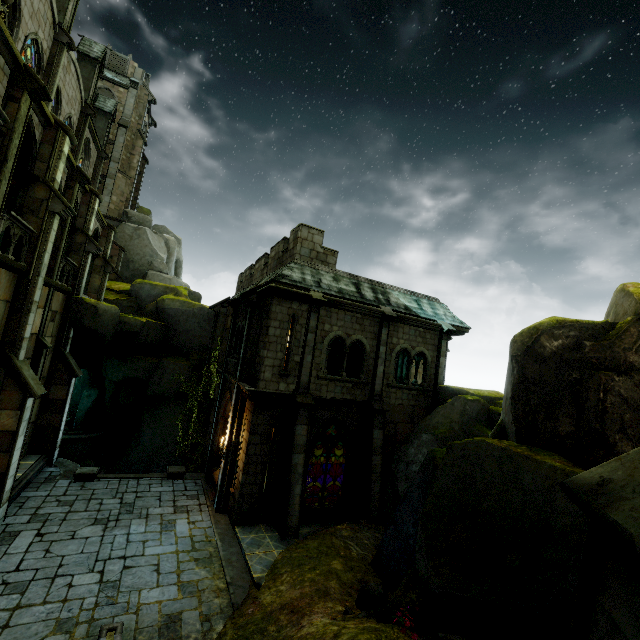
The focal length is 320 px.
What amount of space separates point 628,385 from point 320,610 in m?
8.69

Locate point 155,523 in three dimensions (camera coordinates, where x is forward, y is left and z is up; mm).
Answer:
(12344, 6345, -7850)

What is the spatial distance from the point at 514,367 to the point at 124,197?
36.5m

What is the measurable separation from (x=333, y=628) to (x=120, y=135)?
39.4m

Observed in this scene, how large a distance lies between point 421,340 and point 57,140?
56.9 feet

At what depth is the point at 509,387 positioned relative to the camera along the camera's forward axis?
8156mm

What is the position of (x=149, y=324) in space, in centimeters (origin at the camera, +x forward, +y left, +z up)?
(2219, 1182, -31)

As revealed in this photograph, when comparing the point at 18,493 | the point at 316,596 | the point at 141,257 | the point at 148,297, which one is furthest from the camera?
the point at 141,257

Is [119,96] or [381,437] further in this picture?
[119,96]

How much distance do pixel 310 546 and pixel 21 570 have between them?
8.54 meters

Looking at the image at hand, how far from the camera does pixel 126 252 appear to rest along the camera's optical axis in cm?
2983

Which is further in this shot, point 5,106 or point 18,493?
point 18,493

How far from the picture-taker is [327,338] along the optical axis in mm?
14109

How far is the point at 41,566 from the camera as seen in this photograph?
9.37 m

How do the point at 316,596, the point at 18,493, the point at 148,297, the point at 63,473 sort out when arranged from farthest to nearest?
1. the point at 148,297
2. the point at 63,473
3. the point at 18,493
4. the point at 316,596

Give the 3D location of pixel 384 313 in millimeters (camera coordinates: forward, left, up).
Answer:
(15000, -3023, 305)

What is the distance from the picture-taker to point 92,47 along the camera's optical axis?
2262cm

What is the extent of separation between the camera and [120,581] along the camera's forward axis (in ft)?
30.3

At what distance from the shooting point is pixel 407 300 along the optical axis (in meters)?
17.3

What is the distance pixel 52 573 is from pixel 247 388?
7472 mm

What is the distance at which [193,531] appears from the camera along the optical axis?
1220 cm

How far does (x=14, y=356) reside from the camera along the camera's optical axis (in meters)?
11.0

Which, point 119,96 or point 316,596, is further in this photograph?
point 119,96
